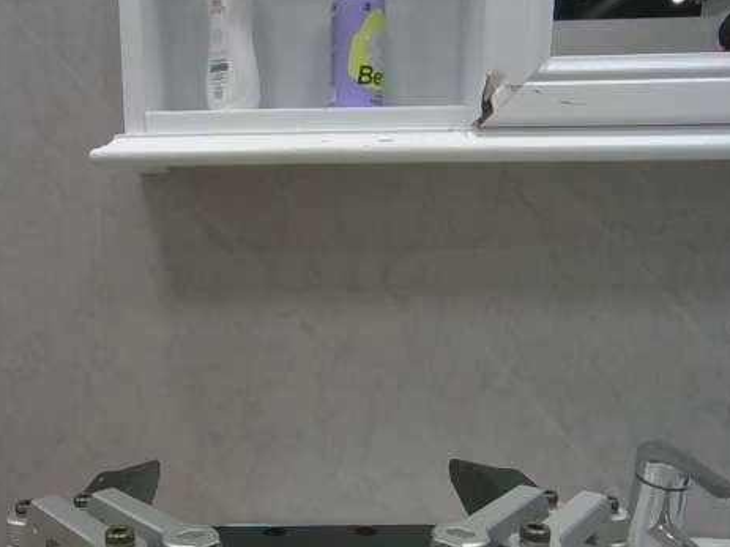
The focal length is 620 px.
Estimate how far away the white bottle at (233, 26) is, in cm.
51.4
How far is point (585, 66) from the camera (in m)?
0.452
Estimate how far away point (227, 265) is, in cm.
61.7
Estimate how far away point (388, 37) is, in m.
0.563
